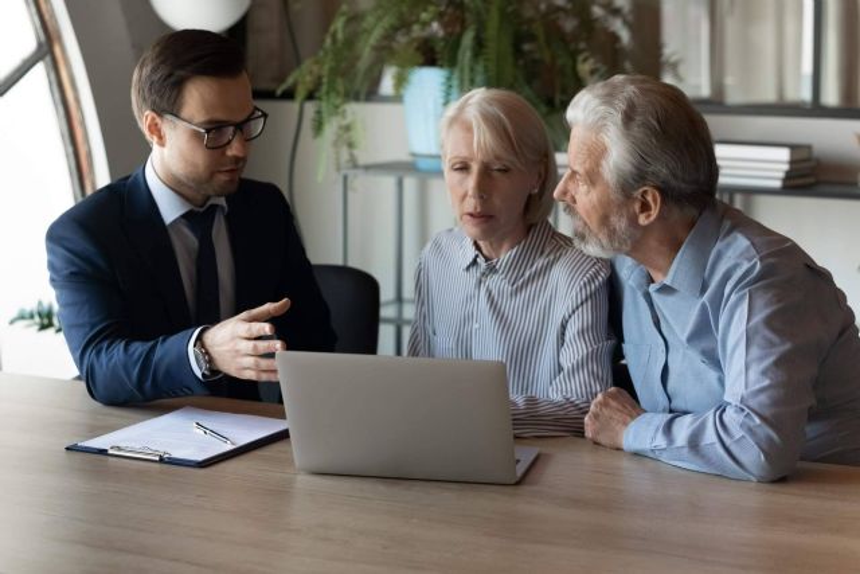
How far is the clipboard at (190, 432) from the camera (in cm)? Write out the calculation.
Opposite edges: (66, 448), (287, 428)
Physical size across the line of sight ≈ 38.1 cm
Apparent size = √((287 - 66)² + (448 - 428)²) = 222 px
Focal length ≈ 1390 px
Distance from the camera = focal length · physical size / apparent size = 1390 · 38.1 / 222 = 238.6 cm
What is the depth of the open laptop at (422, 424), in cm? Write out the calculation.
Opposite edges: (289, 436), (537, 449)
Physical size across the line of sight ≈ 37.7 cm
Apparent size = √((537 - 289)² + (449 - 436)²) = 248 px
Distance from the camera = focal length · physical size / apparent size = 1390 · 37.7 / 248 = 211.3 cm
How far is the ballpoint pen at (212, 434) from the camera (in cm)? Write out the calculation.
Opposite edges: (192, 423), (234, 445)
Physical size across the line of sight ≈ 8.2 cm
Apparent size = √((234 - 192)² + (445 - 423)²) = 47 px
Distance from the camera = focal length · physical size / apparent size = 1390 · 8.2 / 47 = 242.5 cm
